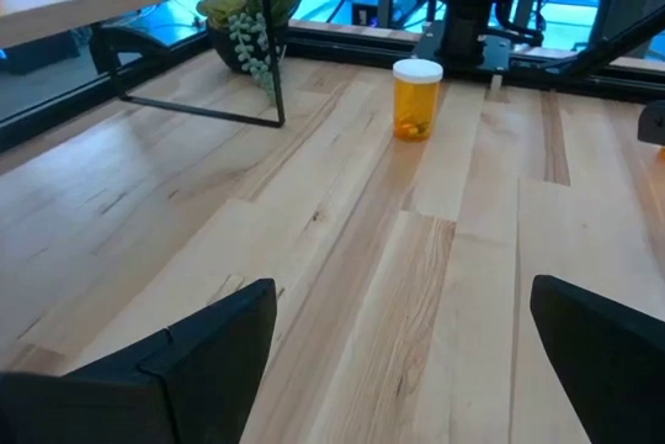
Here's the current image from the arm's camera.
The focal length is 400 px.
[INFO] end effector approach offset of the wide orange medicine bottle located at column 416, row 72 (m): 0.286
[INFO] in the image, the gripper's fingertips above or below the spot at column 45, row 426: above
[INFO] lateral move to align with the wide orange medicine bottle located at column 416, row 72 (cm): right by 3.3
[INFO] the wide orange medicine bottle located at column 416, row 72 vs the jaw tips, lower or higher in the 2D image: higher
